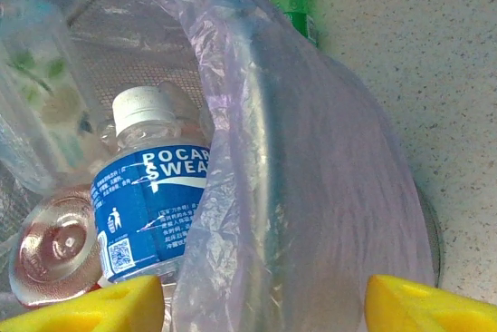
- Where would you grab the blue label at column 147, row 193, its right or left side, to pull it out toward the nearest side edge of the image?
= left
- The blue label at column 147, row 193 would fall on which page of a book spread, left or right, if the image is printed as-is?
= left
